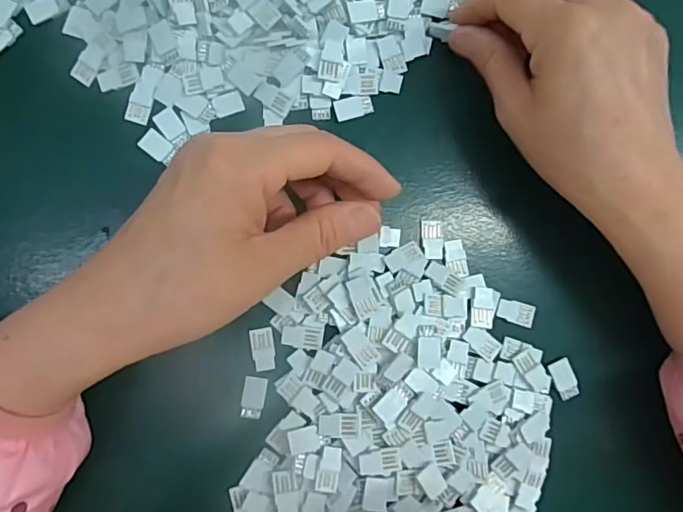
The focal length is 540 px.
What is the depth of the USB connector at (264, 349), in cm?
27.3
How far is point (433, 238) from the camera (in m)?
0.28
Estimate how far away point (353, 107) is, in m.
0.29
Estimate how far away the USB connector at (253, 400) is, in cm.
27.1
